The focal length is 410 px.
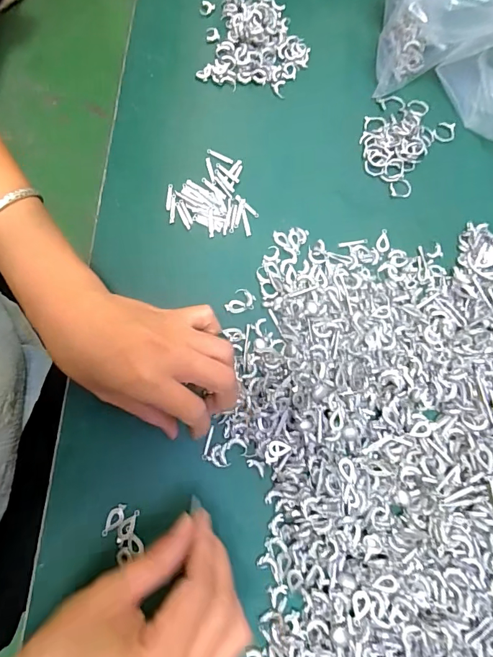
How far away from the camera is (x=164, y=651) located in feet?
0.65

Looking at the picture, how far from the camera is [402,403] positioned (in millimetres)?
324

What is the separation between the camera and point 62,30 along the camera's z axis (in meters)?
1.03

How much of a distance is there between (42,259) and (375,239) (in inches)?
9.88

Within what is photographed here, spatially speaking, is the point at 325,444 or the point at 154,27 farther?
the point at 154,27

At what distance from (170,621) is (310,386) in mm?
154

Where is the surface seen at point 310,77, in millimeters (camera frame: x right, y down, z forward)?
(55, -226, 355)

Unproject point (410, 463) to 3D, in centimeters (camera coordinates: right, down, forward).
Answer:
(10.3, 8.5, 31.5)

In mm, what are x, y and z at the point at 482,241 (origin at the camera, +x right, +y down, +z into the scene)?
(178, -73, 352)

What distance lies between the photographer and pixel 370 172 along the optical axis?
349 millimetres

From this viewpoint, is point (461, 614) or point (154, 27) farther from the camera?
point (154, 27)

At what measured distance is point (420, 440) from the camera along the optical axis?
1.044 ft

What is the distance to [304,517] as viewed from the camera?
29.9 centimetres

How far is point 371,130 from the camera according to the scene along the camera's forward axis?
1.154 ft

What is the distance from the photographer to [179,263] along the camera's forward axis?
0.31 metres

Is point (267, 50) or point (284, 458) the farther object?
point (267, 50)

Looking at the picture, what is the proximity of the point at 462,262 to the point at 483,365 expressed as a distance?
0.08 metres

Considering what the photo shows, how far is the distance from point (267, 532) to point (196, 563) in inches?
3.24

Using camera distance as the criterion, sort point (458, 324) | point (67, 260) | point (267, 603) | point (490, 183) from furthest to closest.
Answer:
point (490, 183) → point (458, 324) → point (267, 603) → point (67, 260)

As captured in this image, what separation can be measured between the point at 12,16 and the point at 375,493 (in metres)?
1.51

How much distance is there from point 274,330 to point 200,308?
70mm

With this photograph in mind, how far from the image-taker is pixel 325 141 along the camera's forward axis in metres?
0.35

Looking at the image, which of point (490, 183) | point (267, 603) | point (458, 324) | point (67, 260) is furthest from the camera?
point (490, 183)
